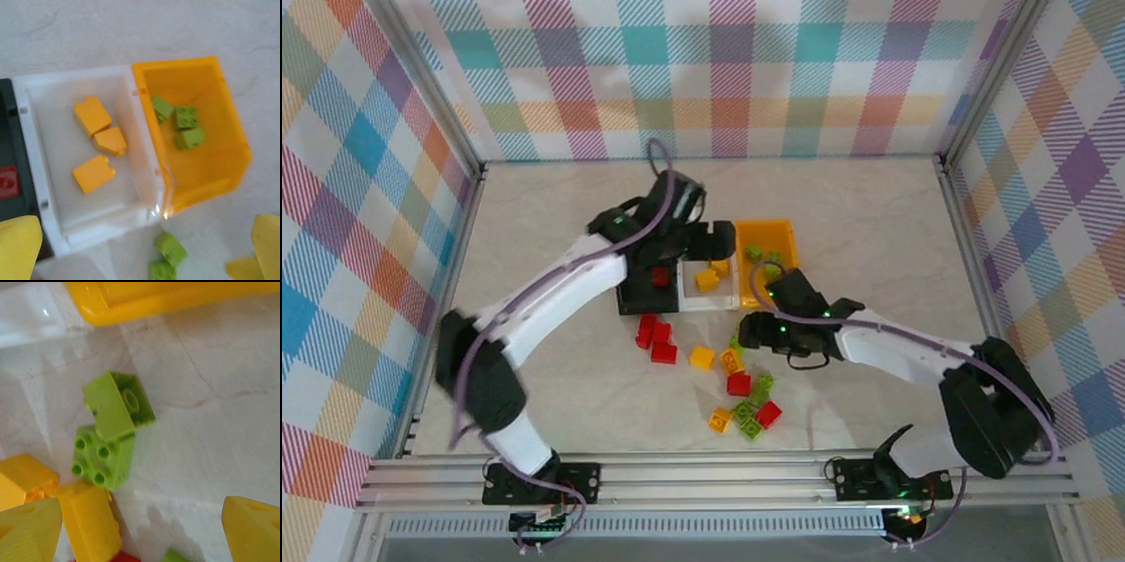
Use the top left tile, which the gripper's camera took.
which way to nudge the arm for the orange bin at (235, 146), left or right
Options: left | right
right
How far should the end effector advance along its axis to be level with the white bin at (30, 134)?
Options: 2.7 inches | 4.8 inches
4.8 inches
After a 3.4 inches push forward along its pointing axis, is the end effector still shy of the orange bin at (235, 146)?
Options: No | Yes
Yes
